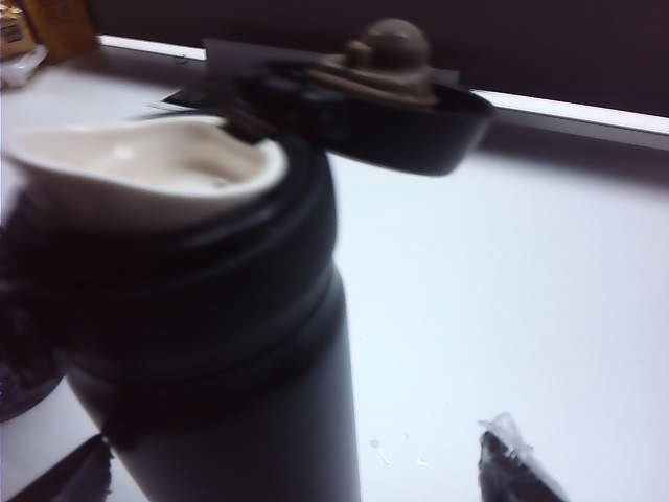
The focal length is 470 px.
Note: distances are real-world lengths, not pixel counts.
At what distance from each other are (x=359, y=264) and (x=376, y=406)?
12.4 centimetres

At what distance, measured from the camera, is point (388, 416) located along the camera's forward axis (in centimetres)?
27.0

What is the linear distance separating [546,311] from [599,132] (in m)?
0.279

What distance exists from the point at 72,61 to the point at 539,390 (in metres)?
0.871

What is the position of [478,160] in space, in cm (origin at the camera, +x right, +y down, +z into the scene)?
(13.8, -8.9, 47.7)

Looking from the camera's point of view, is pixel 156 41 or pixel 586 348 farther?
pixel 156 41

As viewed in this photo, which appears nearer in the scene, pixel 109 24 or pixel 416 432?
pixel 416 432

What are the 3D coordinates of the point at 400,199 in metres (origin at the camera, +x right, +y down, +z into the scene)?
(0.055, -0.046, 0.435)

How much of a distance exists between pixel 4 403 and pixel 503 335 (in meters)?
0.304

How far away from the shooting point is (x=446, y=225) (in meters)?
0.400

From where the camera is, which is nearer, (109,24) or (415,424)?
(415,424)

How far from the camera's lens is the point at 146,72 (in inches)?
29.05

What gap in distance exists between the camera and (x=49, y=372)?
0.284 m

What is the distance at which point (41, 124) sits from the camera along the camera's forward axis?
2.011 feet

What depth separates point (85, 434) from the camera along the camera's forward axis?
0.897ft

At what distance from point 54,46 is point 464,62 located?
67.3 centimetres

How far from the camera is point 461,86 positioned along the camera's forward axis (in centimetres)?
54.8

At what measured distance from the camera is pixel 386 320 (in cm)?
32.5

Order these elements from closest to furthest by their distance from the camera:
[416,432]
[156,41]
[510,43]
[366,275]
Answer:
[416,432]
[366,275]
[510,43]
[156,41]

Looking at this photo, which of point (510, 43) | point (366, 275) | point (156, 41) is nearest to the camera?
point (366, 275)

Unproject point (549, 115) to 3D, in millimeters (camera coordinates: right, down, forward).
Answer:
(236, -151, 540)

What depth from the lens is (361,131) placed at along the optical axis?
0.328 ft

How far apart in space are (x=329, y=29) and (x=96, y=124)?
317 mm
